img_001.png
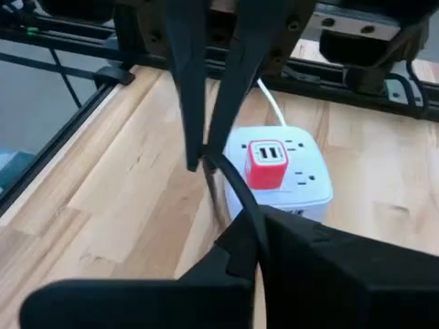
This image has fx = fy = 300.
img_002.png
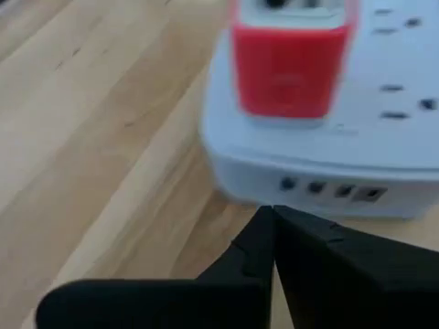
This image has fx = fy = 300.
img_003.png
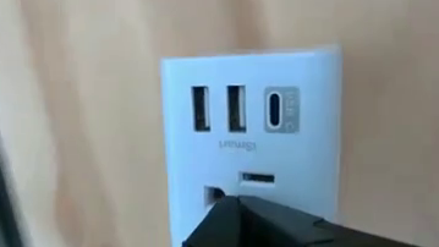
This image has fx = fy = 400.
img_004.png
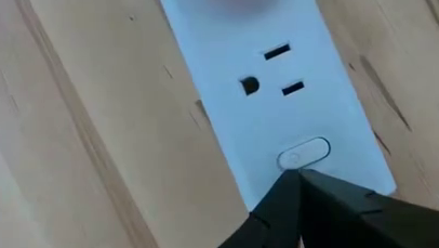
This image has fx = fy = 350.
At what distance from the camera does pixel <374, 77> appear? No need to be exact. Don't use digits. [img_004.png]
fourteen centimetres

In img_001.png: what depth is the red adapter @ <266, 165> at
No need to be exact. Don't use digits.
twenty-five centimetres

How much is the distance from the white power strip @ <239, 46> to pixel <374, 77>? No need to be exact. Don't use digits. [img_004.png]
seven centimetres

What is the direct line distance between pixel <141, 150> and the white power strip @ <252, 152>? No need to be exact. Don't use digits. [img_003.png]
five centimetres

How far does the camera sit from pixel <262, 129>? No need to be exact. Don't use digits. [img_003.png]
ten centimetres

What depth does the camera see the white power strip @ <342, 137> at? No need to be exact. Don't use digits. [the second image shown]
ten centimetres

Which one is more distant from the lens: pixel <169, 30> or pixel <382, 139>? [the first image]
pixel <382, 139>

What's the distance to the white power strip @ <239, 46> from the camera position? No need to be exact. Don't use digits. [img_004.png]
ten centimetres

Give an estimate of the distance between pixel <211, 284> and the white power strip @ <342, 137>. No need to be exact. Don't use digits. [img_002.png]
eight centimetres

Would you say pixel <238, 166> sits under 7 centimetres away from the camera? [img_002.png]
nope

